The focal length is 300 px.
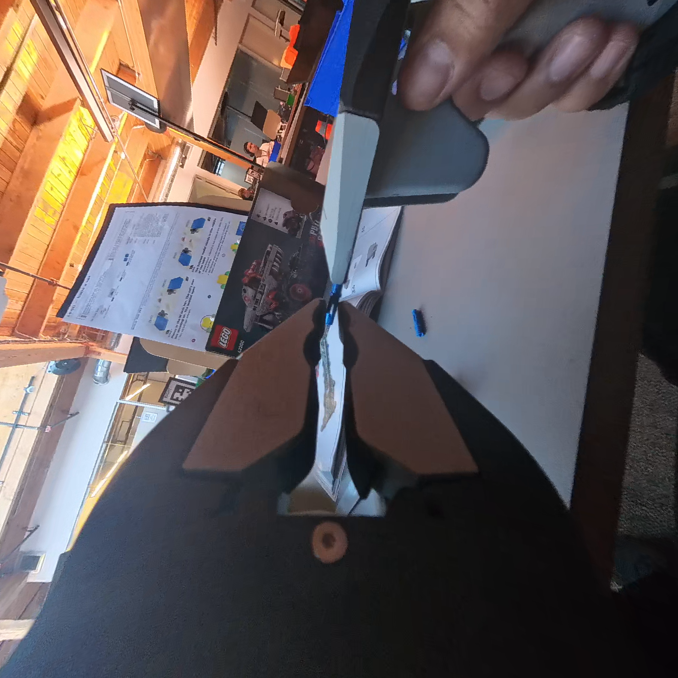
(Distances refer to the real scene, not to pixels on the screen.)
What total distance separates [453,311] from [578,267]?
0.239ft

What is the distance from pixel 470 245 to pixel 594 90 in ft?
0.308

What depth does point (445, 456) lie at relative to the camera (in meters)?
0.069

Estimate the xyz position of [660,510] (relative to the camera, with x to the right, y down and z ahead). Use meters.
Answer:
(0.631, 0.334, 0.616)

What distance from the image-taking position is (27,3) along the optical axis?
2.815 metres

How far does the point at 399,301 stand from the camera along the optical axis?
10.42 inches

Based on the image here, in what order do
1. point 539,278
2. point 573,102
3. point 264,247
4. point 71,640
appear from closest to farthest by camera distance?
point 71,640
point 573,102
point 539,278
point 264,247

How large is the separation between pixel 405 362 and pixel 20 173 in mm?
5366

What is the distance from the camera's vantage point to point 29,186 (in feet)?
11.277

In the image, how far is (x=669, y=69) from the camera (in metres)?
0.112

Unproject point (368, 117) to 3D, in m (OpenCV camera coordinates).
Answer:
(0.010, -0.074, 0.099)

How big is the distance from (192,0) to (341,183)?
755.9 cm

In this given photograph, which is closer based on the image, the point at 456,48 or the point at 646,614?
the point at 456,48

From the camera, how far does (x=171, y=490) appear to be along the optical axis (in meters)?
0.061

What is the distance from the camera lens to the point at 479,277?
7.41 inches

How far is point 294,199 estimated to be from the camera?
467 millimetres

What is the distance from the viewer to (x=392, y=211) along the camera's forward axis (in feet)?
1.057

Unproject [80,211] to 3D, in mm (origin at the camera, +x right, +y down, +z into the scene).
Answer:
(-4042, -1997, 4584)

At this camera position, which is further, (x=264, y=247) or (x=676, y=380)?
(x=264, y=247)

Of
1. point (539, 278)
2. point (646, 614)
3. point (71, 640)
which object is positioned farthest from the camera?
point (646, 614)

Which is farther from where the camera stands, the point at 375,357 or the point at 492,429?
the point at 375,357

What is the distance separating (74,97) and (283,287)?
5.376 metres
